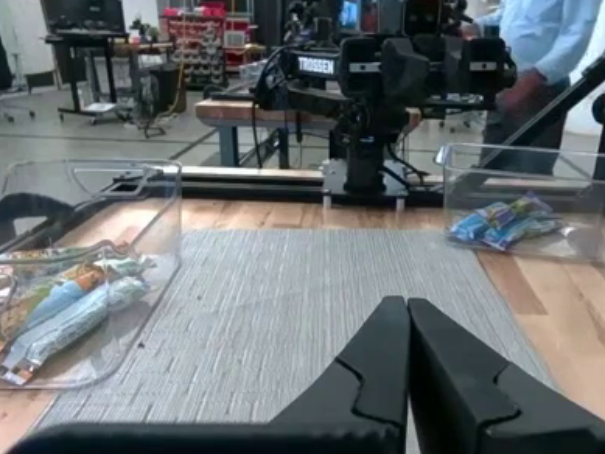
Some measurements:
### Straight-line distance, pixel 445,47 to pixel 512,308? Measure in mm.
approximately 303 mm

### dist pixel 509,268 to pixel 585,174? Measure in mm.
approximately 223 mm

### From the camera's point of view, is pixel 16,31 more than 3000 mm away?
yep

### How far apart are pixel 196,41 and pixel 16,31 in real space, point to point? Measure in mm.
approximately 1612 mm

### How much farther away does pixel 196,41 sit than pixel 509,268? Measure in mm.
approximately 4176 mm

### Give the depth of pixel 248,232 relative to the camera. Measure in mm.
approximately 640 mm

